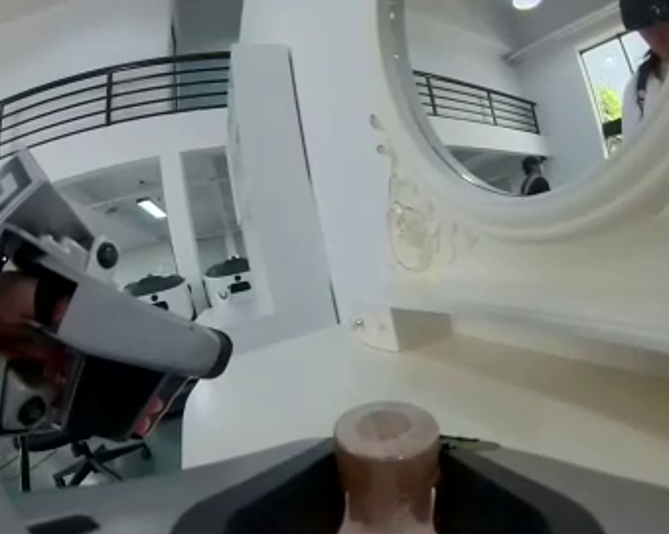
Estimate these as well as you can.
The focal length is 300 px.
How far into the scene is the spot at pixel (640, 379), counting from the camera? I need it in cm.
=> Maybe 17.1 cm.
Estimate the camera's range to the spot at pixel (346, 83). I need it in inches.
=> Roughly 28.3 in from the viewpoint.
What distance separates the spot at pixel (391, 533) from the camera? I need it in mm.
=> Its depth is about 82 mm.
